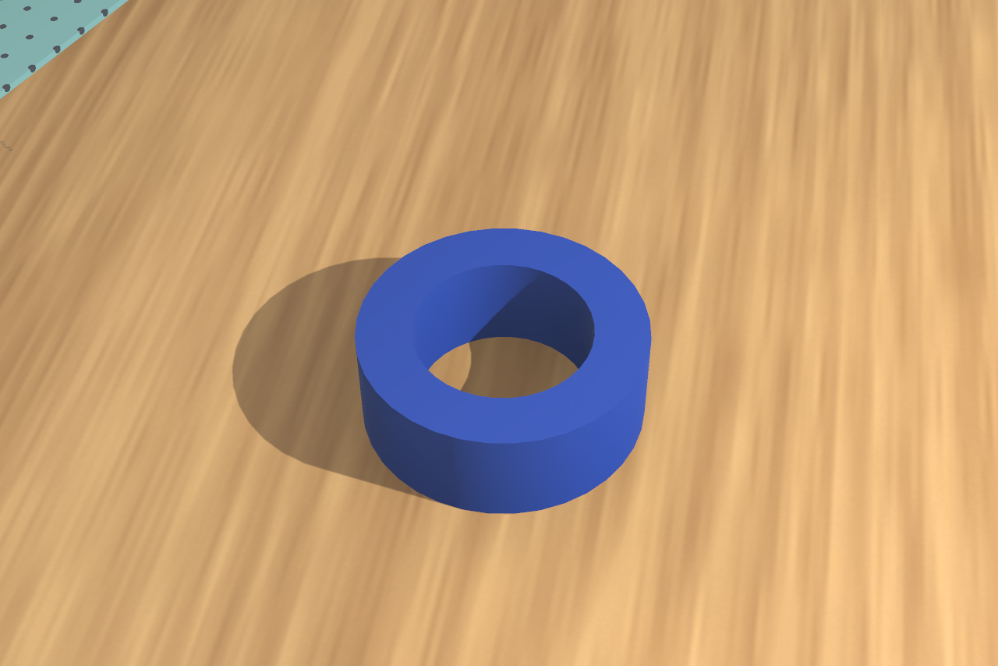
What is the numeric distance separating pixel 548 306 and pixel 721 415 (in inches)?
1.47

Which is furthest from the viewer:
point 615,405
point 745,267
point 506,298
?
point 745,267

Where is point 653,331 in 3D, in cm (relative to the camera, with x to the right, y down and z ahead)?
(3.0, 0.0, 29.5)

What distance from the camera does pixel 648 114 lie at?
1.117 ft

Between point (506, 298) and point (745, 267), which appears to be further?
point (745, 267)

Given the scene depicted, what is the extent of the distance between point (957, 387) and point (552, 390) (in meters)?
0.080

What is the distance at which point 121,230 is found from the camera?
0.316 m

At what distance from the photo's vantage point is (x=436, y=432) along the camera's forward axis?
254 millimetres

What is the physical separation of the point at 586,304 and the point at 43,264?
0.369 ft

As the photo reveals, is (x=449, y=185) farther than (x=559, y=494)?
Yes

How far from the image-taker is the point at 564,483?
263 millimetres

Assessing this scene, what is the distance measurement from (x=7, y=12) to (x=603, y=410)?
0.636 ft

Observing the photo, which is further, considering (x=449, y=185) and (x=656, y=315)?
(x=449, y=185)

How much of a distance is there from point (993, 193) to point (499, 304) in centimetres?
11.1

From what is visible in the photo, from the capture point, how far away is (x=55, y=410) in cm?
28.2

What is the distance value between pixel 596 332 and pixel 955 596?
0.242ft

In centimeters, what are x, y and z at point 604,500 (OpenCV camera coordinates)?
(1.8, 2.9, 26.8)

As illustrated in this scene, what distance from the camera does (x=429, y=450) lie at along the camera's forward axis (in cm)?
25.8

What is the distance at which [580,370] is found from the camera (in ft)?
0.862

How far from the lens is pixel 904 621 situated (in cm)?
25.0

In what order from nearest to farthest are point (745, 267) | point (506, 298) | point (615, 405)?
point (615, 405)
point (506, 298)
point (745, 267)

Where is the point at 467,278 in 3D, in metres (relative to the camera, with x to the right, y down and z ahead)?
(-0.006, -0.010, 0.281)

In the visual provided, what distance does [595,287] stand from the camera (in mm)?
276
